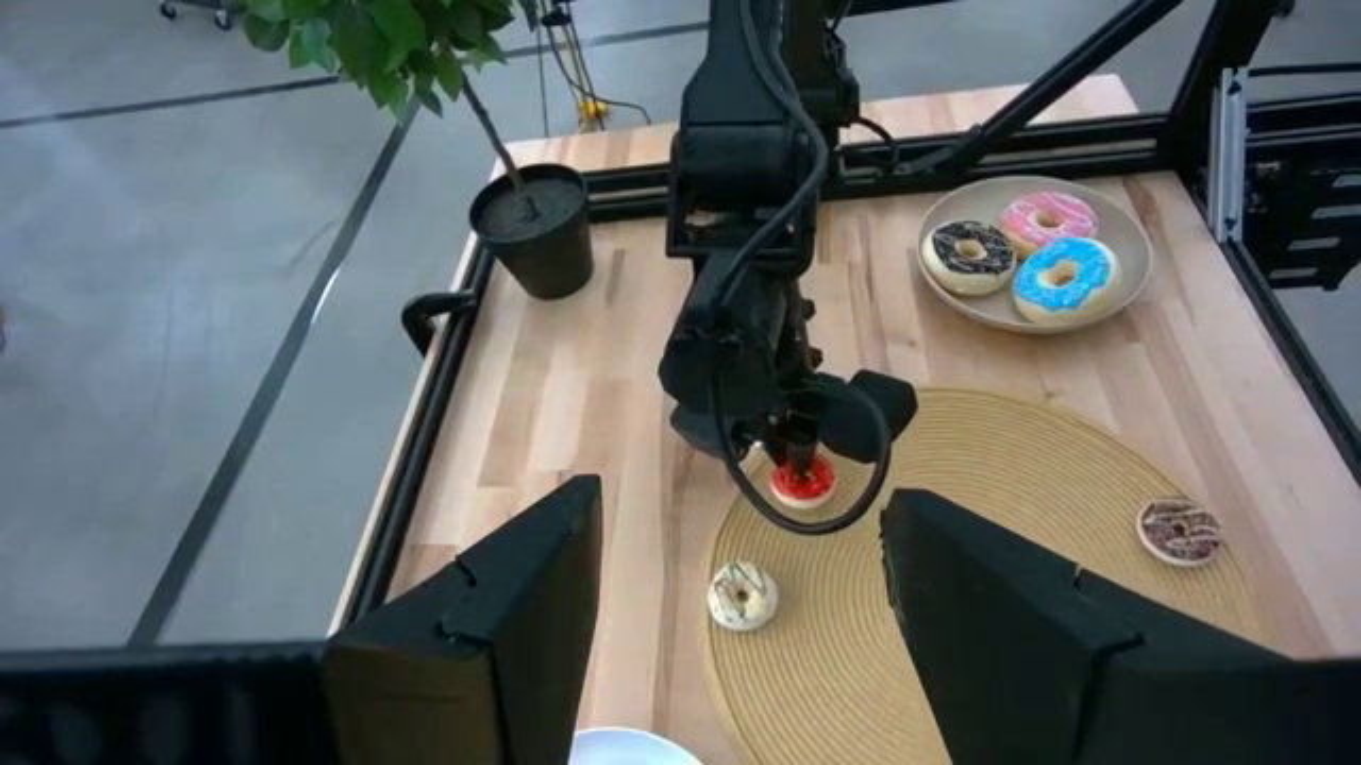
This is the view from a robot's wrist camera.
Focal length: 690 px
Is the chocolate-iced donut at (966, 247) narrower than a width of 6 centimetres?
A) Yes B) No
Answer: B
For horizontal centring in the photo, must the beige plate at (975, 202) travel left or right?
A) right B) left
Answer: B
